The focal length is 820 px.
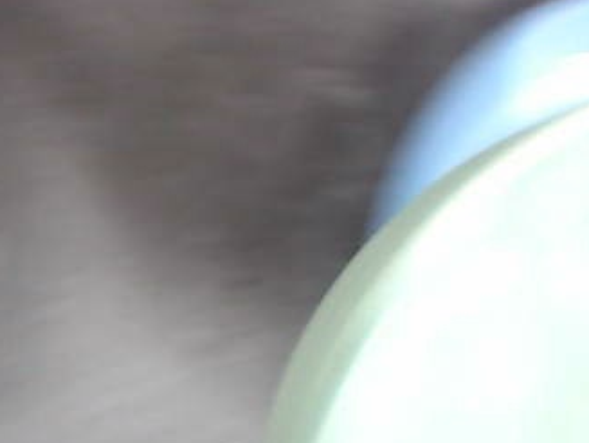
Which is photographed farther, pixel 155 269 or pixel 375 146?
pixel 375 146

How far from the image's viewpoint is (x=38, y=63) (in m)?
0.239

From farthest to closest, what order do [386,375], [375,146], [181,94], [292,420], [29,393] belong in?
[375,146], [181,94], [29,393], [386,375], [292,420]

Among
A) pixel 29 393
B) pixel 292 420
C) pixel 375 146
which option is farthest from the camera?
pixel 375 146

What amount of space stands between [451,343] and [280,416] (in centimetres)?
6.2

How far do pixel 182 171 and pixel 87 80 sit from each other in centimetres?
3.9

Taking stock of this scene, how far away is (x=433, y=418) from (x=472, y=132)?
13.3 cm

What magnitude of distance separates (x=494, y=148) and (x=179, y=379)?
0.155 meters

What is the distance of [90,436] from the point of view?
0.236 meters

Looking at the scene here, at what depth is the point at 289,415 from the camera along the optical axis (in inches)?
4.22

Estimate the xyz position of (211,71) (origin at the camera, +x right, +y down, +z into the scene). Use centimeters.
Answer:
(-2.6, -4.6, 25.6)

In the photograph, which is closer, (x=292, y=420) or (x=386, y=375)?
(x=292, y=420)

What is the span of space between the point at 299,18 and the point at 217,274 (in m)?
0.086

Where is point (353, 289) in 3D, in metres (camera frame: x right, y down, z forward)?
(0.008, 0.009, 0.110)

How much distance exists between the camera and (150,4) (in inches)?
9.90

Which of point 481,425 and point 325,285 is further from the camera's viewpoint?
point 325,285

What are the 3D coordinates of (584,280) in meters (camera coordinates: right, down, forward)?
(0.058, 0.012, 0.165)

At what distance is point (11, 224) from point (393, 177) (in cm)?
11.6

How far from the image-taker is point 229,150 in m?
0.256

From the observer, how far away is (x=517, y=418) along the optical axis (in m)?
0.172

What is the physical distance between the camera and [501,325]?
0.541 feet

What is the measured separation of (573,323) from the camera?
0.556 feet

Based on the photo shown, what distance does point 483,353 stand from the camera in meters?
0.166
